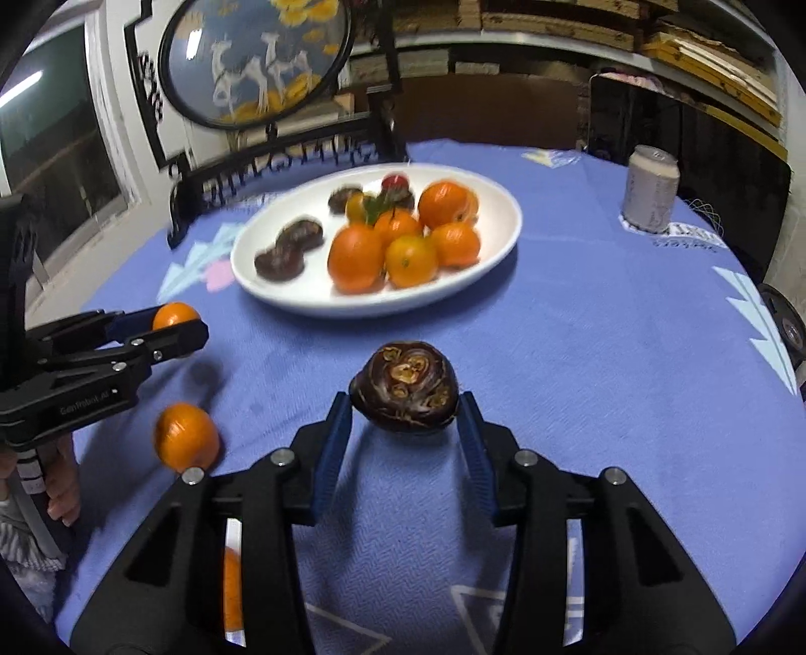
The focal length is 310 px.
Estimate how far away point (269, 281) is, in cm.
23.3
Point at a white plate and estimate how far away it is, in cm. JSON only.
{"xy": [493, 228], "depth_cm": 25.2}
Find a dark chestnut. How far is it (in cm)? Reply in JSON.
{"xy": [303, 233], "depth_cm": 25.7}
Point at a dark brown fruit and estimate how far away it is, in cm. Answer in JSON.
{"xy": [407, 387], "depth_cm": 11.3}
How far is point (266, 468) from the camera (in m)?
0.070
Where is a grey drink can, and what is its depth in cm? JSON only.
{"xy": [648, 203], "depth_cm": 23.8}
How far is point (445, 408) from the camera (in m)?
0.111
